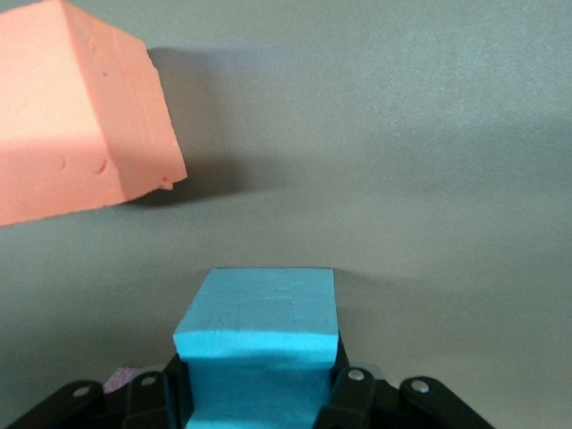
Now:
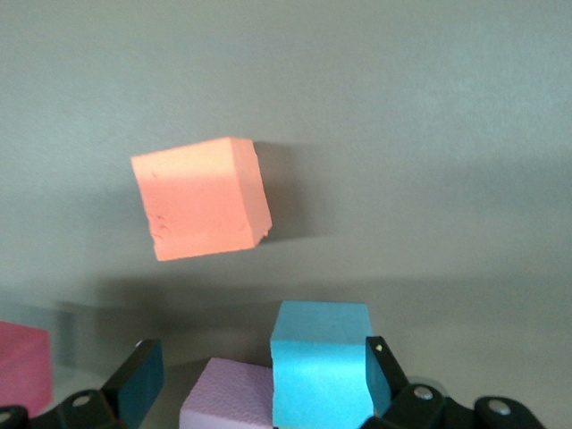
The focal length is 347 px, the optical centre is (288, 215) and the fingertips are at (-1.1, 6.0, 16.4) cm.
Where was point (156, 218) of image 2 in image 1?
out of view
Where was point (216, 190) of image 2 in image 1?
[49, 102]
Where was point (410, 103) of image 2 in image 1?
out of view
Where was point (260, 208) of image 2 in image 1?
[158, 147]
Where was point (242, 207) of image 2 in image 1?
[98, 132]
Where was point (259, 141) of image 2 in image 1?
[159, 47]
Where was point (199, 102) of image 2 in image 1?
out of view
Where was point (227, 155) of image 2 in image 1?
[58, 32]
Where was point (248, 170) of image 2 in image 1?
[126, 80]
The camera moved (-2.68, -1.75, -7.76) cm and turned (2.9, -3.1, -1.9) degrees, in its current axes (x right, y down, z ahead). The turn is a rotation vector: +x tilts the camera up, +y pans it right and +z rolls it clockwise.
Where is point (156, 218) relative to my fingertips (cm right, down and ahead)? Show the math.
In image 1: out of view, so can't triangulate
Depth by eye: about 19.4 cm
Right of the camera = (x - centre x) * depth / focal length = (156 - 288) * 19.4 / 347 = -7.4 cm
Down from the camera = (y - centre y) * depth / focal length = (218 - 215) * 19.4 / 347 = 0.2 cm
From the fingertips = (right, down, depth) - fingertips = (-7.4, 0.2, 19.4) - (-1.1, 6.0, 16.4) = (-6.3, -5.8, 3.0) cm
If I closed now, would that point be between the fingertips? no
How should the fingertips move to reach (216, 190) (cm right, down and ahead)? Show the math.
In image 1: (49, 102)
Lens distortion: small
Corrected for the turn = (49, 102) rotated by (-2.9, 3.1, 1.9) degrees = (82, 117)
Parallax in x = 82 - 216 = -134 px
Pixels from centre = 82 - 288 = -206 px
Depth = (focal length * move right - pixels from centre * move ahead) / parallax = (347 * (-2.68) - (-206) * (-7.76)) / (-134) = (-929.96 - 1598.56) / (-134) = -2528.52 / (-134) = 18.9 cm
Right of the camera = (x - centre x) * depth / focal length = (216 - 288) * 18.9 / 347 = -3.9 cm
Down from the camera = (y - centre y) * depth / focal length = (190 - 215) * 18.9 / 347 = -1.4 cm
From the fingertips = (right, down, depth) - fingertips = (-3.9, -1.4, 18.9) - (-1.1, 6.0, 16.4) = (-2.8, -7.4, 2.5) cm
If I closed now, would that point be between the fingertips? no
